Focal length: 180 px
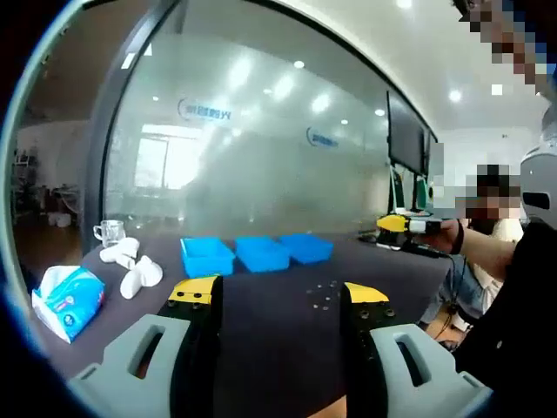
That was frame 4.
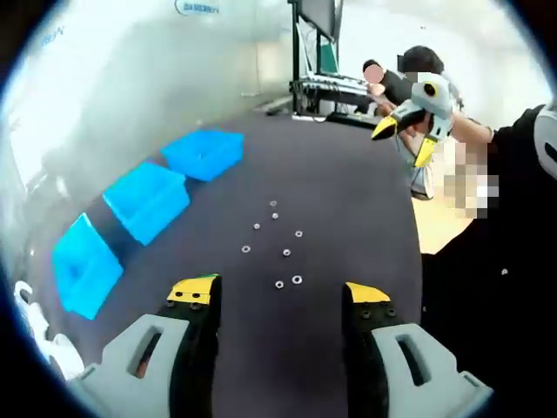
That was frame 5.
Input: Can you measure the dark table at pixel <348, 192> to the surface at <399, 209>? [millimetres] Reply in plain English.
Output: It comes to 91 millimetres.
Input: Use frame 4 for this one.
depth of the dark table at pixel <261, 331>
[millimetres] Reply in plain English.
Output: I'd estimate 222 millimetres.
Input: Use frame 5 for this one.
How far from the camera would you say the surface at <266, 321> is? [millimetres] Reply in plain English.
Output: Around 145 millimetres.
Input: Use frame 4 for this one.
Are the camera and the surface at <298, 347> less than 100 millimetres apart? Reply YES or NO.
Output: NO
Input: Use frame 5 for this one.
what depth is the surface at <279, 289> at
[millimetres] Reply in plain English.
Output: 172 millimetres, roughly.
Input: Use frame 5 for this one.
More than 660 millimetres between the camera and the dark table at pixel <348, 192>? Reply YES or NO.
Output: NO
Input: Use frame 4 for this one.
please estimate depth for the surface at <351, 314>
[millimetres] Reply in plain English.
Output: It's roughly 70 millimetres from the lens.
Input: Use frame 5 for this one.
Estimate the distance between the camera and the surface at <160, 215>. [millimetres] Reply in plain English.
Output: The depth is 223 millimetres.
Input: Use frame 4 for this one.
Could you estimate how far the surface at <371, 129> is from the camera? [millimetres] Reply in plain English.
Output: Somewhere near 1240 millimetres.
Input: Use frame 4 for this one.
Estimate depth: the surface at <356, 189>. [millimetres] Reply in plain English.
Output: About 1169 millimetres from the camera.
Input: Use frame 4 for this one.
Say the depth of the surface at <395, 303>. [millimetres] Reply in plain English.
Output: 286 millimetres, roughly.
